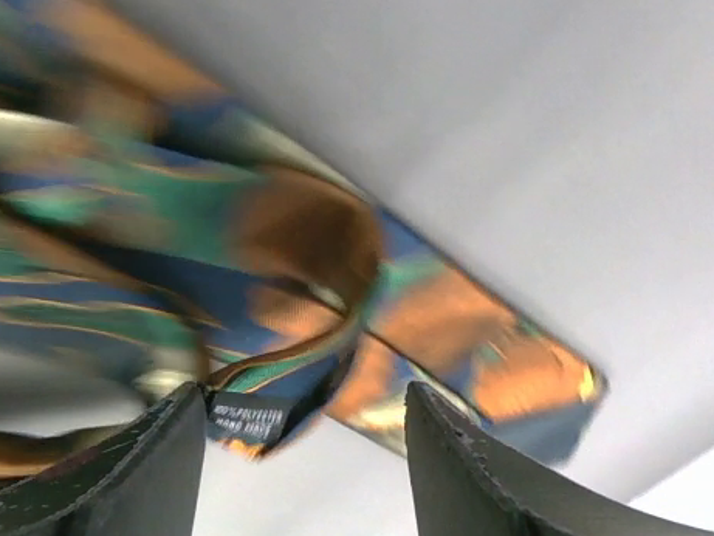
Question: Please tell me whether point (203, 408) or point (580, 211) is farther from the camera. Tell me briefly.
Answer: Point (580, 211) is deeper.

Question: which one closer to camera, point (140, 107) or point (527, 367)? Tell me briefly.
Answer: Going with point (140, 107).

Question: Find the depth of point (592, 363). Tell me briefly.
Answer: Looks like 9.9 inches.

Question: Estimate depth: point (662, 448). Tell me briefly.
Answer: Maybe 12.5 inches.

Question: What depth would a depth sensor at the camera report for point (592, 304)? Tell me briefly.
Answer: The depth is 9.0 inches.

Question: How far is it from point (592, 363) over to point (527, 367)? Tell me briefly.
Answer: Best guess: 1.5 inches.

Question: Straight-line distance, point (140, 107) to point (203, 408)? Tell me briefly.
Answer: Close to 2.6 inches.

